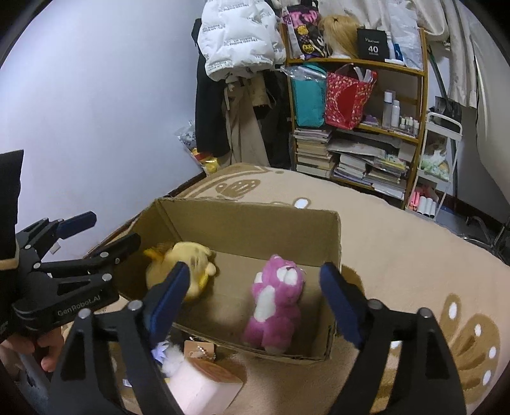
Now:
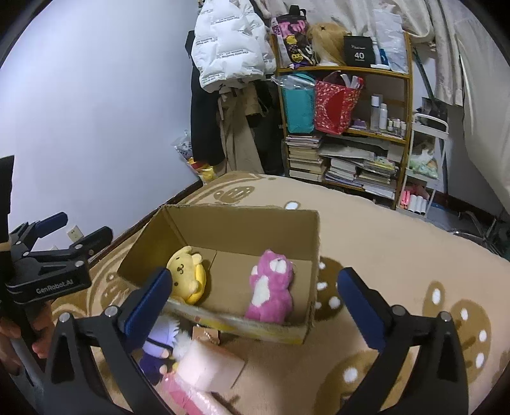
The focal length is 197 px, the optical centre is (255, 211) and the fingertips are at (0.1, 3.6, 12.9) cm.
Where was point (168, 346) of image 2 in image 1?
[156, 360]
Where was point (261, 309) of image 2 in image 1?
[264, 326]
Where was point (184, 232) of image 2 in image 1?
[179, 228]
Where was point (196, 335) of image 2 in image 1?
[188, 351]
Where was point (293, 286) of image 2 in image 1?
[303, 298]
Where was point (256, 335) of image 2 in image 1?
[257, 355]
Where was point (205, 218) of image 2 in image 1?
[203, 214]
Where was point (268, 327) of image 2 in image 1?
[272, 351]
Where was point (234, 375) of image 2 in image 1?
[229, 398]
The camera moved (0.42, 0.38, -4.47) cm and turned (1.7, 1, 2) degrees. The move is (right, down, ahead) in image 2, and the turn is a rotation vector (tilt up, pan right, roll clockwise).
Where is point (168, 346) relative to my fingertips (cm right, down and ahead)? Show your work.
In image 1: (156, 360)
Lens distortion: too large to triangulate
Estimated depth ≈ 19.0 cm
Right of the camera ≈ -11.2 cm
Down from the camera ≈ 17.2 cm
From the fingertips = (right, down, depth) - fingertips = (-11.2, 17.2, 19.0) - (0.1, 3.6, 12.9) = (-11.3, 13.6, 6.1) cm
Between the fingers? no
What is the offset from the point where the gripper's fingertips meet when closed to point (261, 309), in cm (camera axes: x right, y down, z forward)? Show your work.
In image 1: (264, 326)
Lens distortion: too large to triangulate
Estimated depth ≈ 22.3 cm
Right of the camera ≈ 0.7 cm
Down from the camera ≈ 12.1 cm
From the fingertips = (right, down, depth) - fingertips = (0.7, 12.1, 22.3) - (0.1, 3.6, 12.9) = (0.6, 8.5, 9.4) cm
Between the fingers? no
